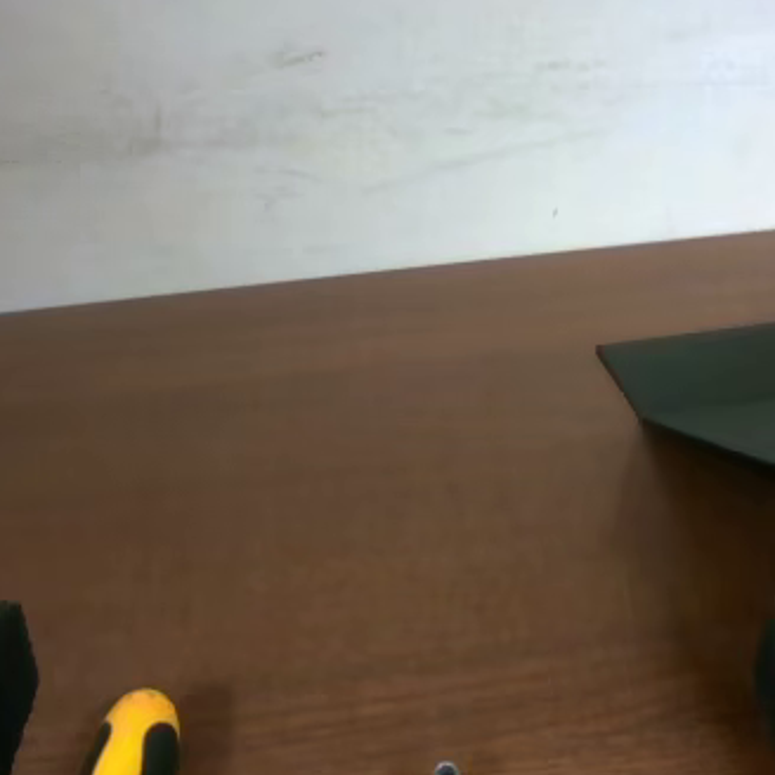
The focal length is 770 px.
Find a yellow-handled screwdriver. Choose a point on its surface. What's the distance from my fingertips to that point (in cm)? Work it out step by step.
Where the fingertips would meet: pixel (392, 637), depth: about 9.5 cm
Yellow-handled screwdriver: pixel (138, 750), depth: about 23.7 cm
Ahead = object depth - fingertip depth = 23.7 - 9.5 = 14.2 cm
Right of the fingertips: about -8.1 cm
Down from the fingertips: about 8.6 cm
Straight-line distance = sqrt(ahead^2 + right^2 + down^2) = sqrt(14.2^2 + (-8.1)^2 + 8.6^2) = 18.5 cm
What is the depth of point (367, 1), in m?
0.540
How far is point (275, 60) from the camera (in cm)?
55.4
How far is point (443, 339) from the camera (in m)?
0.524
